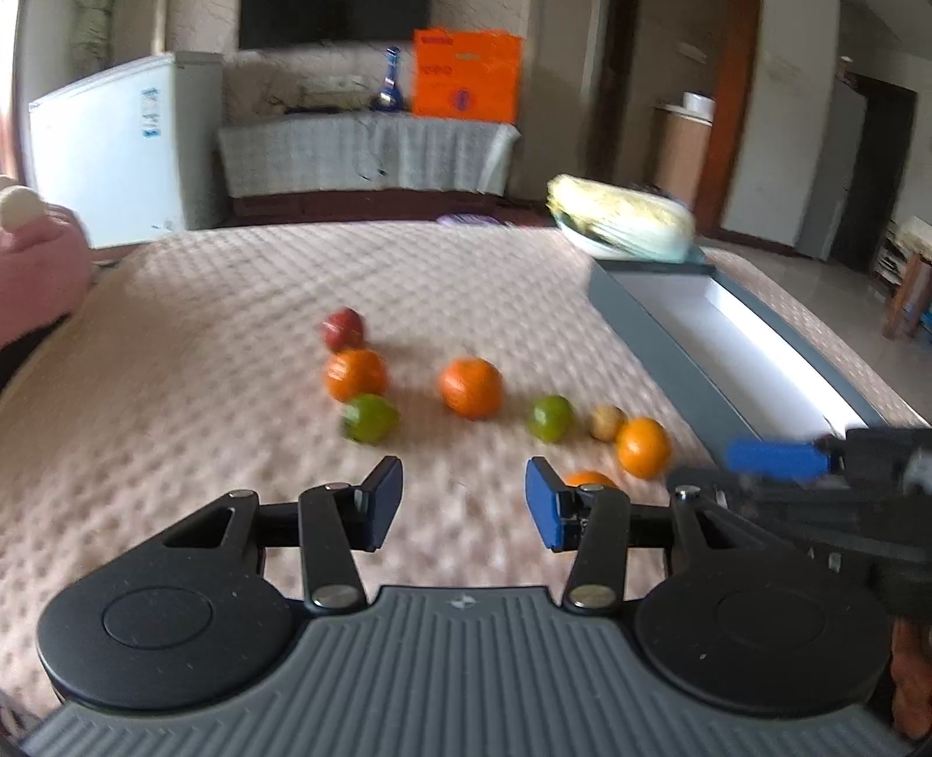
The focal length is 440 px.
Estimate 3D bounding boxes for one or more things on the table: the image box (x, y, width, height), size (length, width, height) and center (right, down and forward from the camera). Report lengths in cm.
1. orange fruit: [616, 418, 56, 61]; [2.8, 2.8, 2.9]; [10.1, 4.4, 23.7] cm
2. green fruit: [343, 394, 56, 50]; [3.1, 2.0, 2.3]; [-5.3, 2.6, 24.2] cm
3. green fruit: [528, 395, 46, 49]; [2.6, 1.7, 2.3]; [5.0, 2.7, 25.5] cm

